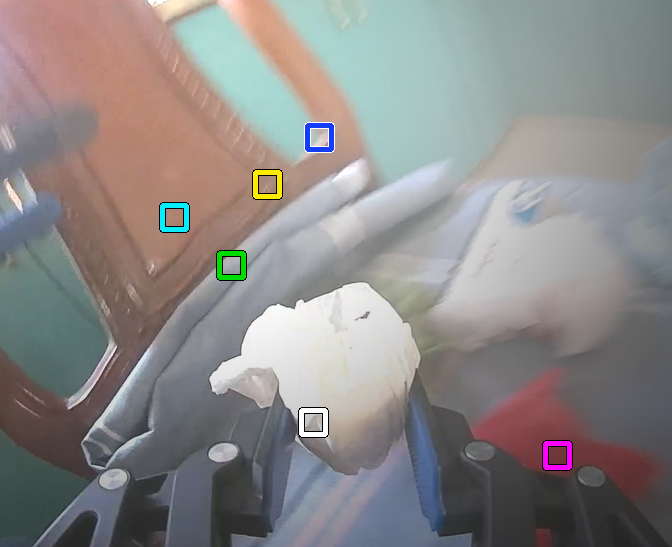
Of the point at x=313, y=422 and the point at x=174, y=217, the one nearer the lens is the point at x=313, y=422.
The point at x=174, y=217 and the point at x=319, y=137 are 18 cm apart.
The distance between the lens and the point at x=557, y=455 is 12 cm.
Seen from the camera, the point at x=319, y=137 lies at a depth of 37 cm.
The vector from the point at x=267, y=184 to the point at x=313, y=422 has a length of 24 cm.
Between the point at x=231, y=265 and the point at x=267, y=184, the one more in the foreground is the point at x=231, y=265.
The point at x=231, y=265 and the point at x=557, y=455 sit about 23 cm from each other.
